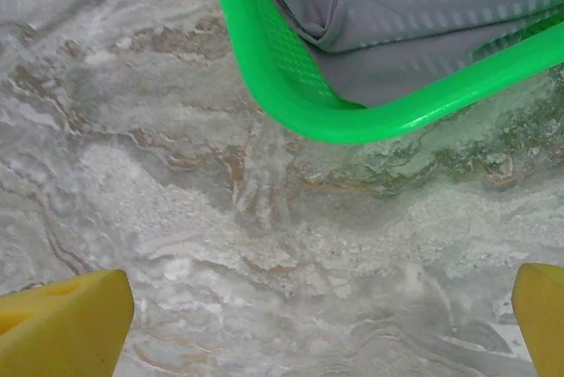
The side-to-side move that centers the gripper on the green basket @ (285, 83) is 0.018 meters to the left.
In the gripper frame, the vertical correction needed to align with the green basket is 0.012 meters up.
The along-axis distance from the fingertips to the green basket works out to 0.126 meters.
